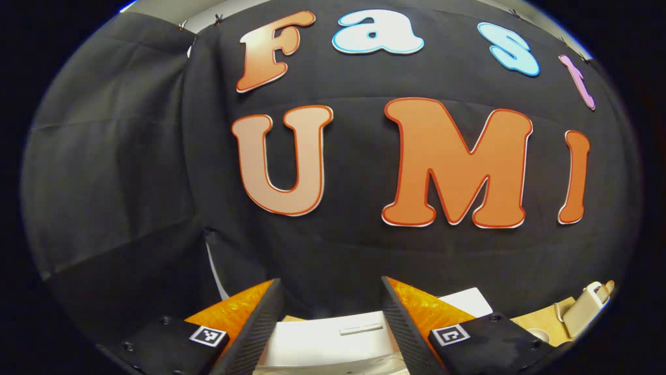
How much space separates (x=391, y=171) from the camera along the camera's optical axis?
404mm

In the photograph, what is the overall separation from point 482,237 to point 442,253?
0.341 feet

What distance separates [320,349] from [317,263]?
0.435m

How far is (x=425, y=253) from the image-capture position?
0.408 metres

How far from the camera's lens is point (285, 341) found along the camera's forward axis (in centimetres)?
9.2

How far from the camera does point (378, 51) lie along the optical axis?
37.1 centimetres

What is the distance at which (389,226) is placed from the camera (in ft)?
1.393

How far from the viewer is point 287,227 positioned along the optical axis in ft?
1.706

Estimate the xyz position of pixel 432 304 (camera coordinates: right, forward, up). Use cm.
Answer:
(5.7, 9.0, -7.4)

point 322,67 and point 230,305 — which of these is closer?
point 230,305

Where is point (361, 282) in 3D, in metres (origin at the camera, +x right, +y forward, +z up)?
(0.074, 0.470, -0.270)

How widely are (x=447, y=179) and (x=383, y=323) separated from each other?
0.347m

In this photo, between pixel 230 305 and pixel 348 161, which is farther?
pixel 348 161

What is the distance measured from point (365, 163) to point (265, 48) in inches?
18.87

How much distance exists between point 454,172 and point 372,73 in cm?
29.3

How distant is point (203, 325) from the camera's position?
6.4 centimetres

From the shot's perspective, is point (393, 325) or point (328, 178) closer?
point (393, 325)

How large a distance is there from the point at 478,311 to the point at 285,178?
46.8 cm

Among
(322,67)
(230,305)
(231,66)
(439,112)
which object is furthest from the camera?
(231,66)

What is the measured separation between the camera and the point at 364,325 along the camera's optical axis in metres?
0.108

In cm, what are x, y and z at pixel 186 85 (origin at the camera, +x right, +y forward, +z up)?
(-53.0, 52.8, 42.8)

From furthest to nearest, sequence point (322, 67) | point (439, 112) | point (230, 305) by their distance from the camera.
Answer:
point (322, 67) > point (439, 112) > point (230, 305)

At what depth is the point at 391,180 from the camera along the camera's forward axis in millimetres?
406
